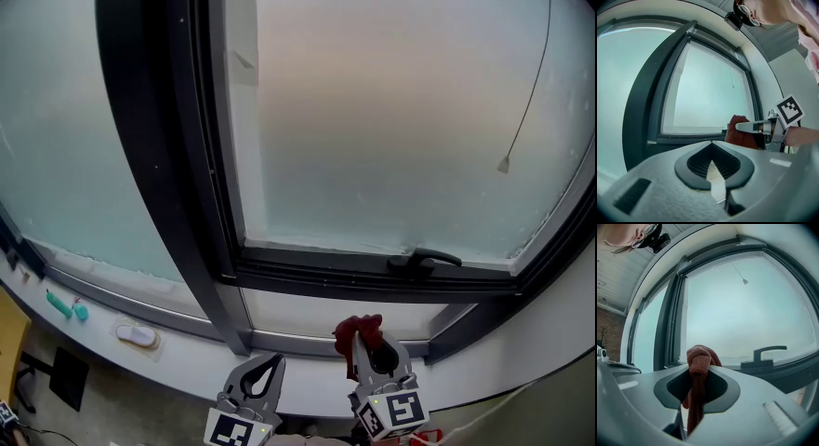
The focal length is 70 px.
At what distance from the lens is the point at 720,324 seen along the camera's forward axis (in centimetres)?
31.3

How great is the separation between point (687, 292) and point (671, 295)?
13.4cm

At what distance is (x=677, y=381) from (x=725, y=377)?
5.3cm

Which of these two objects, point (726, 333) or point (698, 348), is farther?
point (726, 333)

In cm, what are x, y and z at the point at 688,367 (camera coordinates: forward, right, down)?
(8.5, -2.6, 4.7)

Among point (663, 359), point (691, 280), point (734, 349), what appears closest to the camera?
point (734, 349)

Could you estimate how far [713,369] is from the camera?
84mm

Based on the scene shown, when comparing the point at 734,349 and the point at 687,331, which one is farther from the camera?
the point at 687,331

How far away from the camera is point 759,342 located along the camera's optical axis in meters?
0.23

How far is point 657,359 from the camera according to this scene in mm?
290

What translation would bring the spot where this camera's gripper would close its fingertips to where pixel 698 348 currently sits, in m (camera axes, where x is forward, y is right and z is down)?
(-0.009, 0.007, -0.030)

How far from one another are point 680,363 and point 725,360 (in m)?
0.22

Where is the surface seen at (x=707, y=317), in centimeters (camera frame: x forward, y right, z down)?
(34.9, -0.3, -9.3)

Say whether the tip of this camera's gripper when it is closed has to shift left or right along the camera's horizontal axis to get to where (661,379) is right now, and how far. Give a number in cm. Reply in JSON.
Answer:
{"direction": "left", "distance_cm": 2.3}

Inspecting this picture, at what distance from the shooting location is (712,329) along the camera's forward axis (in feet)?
1.06

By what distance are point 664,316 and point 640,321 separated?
5.078 feet

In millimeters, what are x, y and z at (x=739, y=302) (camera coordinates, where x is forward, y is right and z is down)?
(293, 159, -159)

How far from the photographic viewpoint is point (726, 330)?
296 mm

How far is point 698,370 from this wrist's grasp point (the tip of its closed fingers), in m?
0.03

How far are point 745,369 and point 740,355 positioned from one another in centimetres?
6.6

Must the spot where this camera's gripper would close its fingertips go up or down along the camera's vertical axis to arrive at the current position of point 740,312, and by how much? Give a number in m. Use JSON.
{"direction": "up", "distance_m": 0.152}

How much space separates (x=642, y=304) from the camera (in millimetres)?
1269

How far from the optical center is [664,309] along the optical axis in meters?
0.35

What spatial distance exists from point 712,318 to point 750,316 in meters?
0.18

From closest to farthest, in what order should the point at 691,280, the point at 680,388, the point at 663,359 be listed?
the point at 680,388, the point at 663,359, the point at 691,280

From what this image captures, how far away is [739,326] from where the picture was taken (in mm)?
276

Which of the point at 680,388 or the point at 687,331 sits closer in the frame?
the point at 680,388
